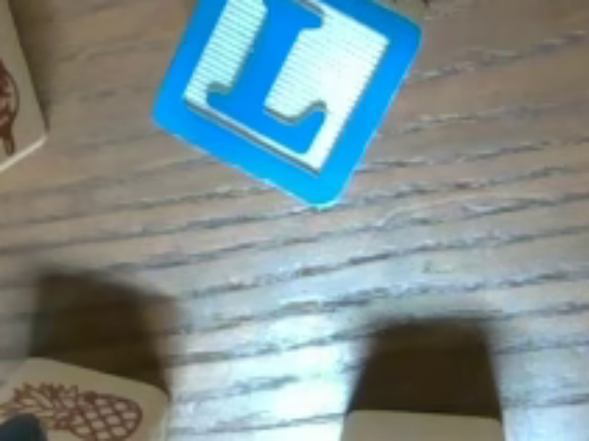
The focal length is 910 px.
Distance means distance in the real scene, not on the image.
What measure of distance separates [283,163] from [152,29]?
0.04 meters

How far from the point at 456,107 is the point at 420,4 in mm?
19

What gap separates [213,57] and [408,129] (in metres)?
0.04

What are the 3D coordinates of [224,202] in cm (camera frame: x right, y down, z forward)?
(-1.3, -0.4, 16.6)

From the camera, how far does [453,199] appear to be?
159mm

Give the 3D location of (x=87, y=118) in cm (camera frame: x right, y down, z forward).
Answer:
(-3.7, -1.9, 16.5)

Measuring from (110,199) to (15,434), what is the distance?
0.276 feet

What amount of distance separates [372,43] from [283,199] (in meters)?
0.05

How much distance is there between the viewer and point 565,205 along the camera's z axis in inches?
6.13

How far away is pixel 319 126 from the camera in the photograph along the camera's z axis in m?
0.13

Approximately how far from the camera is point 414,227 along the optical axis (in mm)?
161

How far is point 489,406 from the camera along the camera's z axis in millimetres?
171

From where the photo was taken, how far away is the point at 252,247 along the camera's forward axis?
0.17m

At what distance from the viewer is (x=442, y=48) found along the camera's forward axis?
0.492ft

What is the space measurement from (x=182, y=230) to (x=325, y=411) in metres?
0.04

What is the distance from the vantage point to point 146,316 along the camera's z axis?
0.578 feet

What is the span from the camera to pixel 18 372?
0.582ft

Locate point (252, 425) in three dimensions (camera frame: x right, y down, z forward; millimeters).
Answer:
(-8, 40, 181)
